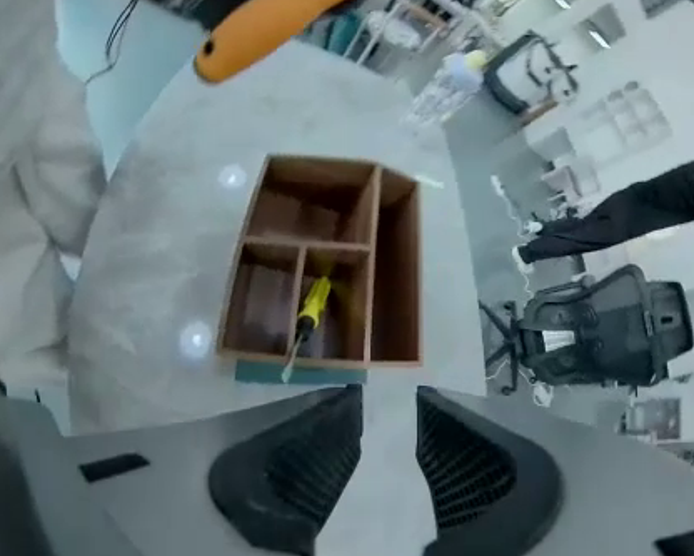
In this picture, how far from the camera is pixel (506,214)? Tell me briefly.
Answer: From where the picture was taken, pixel (506,214) is about 208.6 cm away.
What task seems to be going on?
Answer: The gripper seems to be putting the screwdriver into the wooden box or taking it out.
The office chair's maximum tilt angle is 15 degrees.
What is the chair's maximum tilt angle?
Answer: The chair's maximum tilt angle is 15 degrees.
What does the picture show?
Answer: A gripper faces a divided wooden box holding a yellow and black screwdriver on a light-coloured table.
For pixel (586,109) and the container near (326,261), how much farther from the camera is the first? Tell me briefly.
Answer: Relative to the camera, pixel (586,109) is deeper than the container near (326,261) by 199.8 cm.
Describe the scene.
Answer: A wooden box with three compartments sits on a pale, rounded tabletop, with a yellow and black screwdriver resting in one compartment. Two dark gripper fingers reach in from the bottom, and part of an orange object shows at the top. To the right, a black office chair and a person's leg in dark trousers are visible in a bright room.
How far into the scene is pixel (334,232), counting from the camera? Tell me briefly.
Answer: Looking through the camera, pixel (334,232) is about 33.8 cm away.
